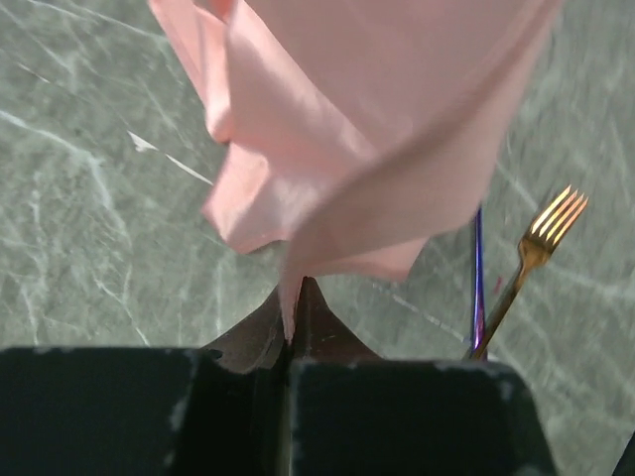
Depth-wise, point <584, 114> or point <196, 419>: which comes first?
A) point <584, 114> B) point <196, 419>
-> B
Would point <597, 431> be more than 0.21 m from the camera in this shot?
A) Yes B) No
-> A
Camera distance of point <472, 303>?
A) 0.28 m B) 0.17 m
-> A
